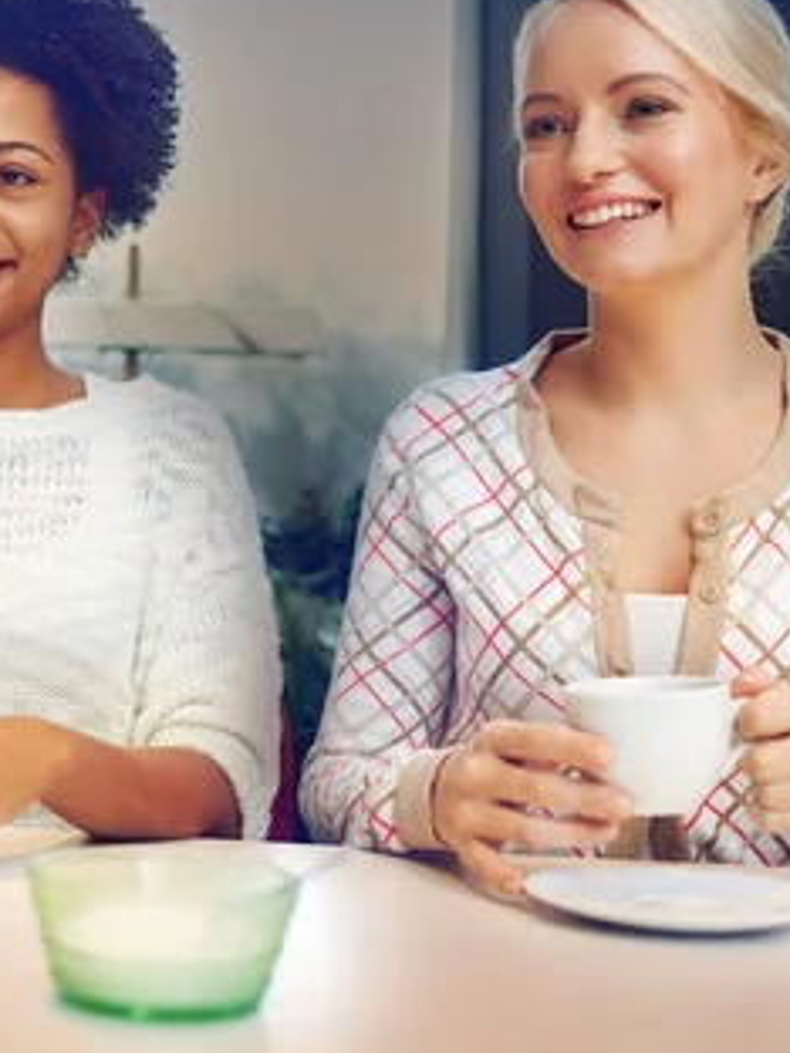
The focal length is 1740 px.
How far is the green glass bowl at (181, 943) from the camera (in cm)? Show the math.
Edges: (30, 898), (298, 898)
Physical size ~ 9.9 cm
Size in pixels = 298 - 30 = 268 px
Distance from the camera = focal length * physical size / size in pixels = 1740 * 9.9 / 268 = 64.3 cm
